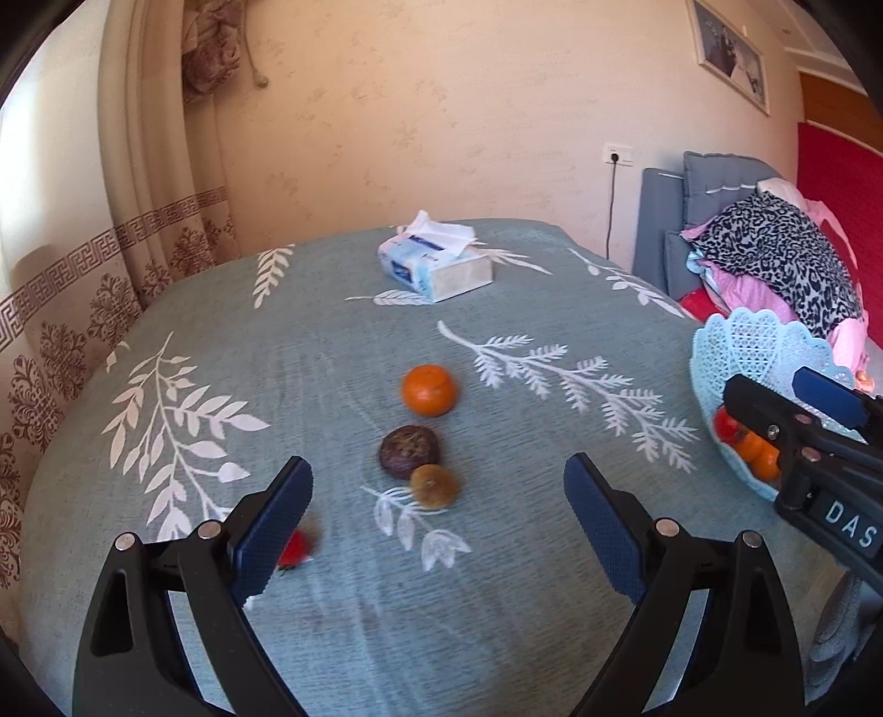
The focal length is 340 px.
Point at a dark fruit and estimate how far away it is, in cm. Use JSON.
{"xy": [412, 447], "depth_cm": 20.6}
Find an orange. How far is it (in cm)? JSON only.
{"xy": [427, 386], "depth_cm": 24.1}
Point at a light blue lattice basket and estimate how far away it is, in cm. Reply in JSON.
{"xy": [716, 344], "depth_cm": 23.8}
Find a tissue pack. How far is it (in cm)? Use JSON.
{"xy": [436, 272], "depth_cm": 36.8}
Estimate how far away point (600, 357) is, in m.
0.300
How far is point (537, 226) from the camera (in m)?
0.570
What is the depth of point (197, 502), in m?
0.186
